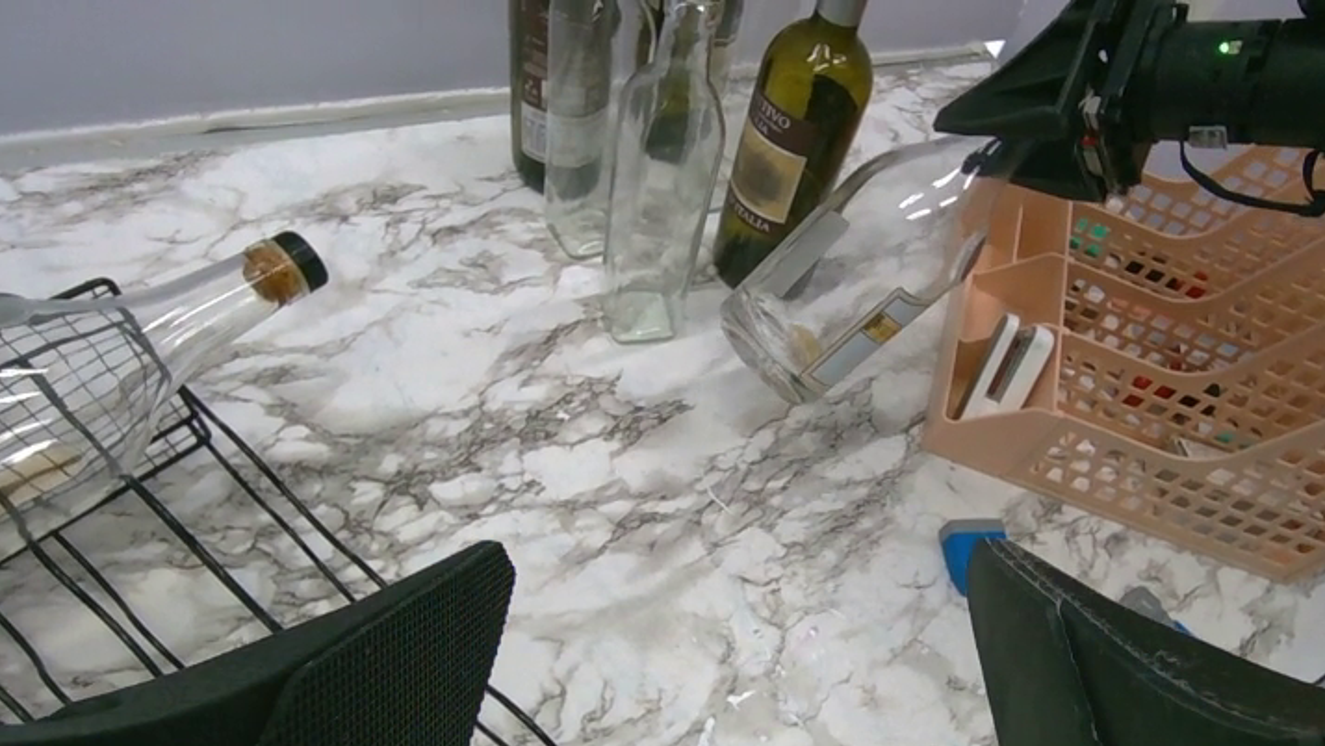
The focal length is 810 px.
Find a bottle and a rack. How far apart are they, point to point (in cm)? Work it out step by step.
Bottle: at (815, 78), depth ≈ 49.4 cm
Rack: at (197, 446), depth ≈ 47.5 cm
Offset in the image plane ≈ 43.4 cm
Depth offset = 49.4 - 47.5 = 1.9 cm
Straight-line distance = sqrt(offset in the image plane^2 + depth offset^2) = sqrt(43.4^2 + 1.9^2) = 43.4 cm
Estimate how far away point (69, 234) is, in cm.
52.7
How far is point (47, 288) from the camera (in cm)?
50.5
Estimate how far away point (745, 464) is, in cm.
56.9
